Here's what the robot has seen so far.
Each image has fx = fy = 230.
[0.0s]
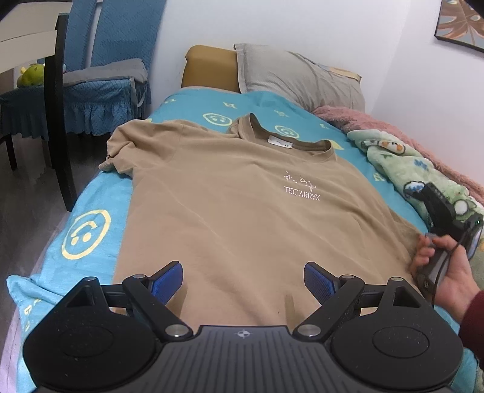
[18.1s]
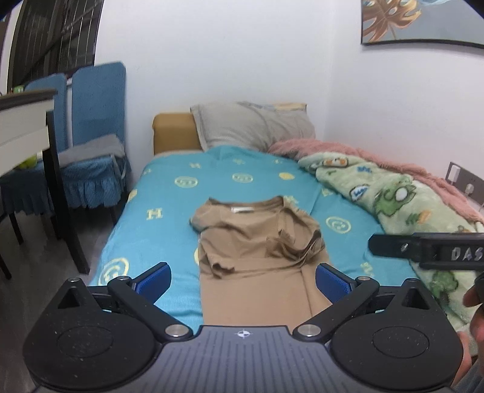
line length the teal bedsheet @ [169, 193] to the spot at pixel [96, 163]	48.7 centimeters
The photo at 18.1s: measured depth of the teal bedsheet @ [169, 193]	63.9 centimeters
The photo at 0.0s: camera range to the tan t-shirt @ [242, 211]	27.2 centimeters
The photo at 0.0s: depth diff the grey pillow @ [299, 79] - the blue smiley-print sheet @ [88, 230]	61.8 centimeters
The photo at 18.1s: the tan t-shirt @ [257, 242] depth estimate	41.8 centimeters
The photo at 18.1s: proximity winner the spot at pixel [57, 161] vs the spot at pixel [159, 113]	the spot at pixel [57, 161]
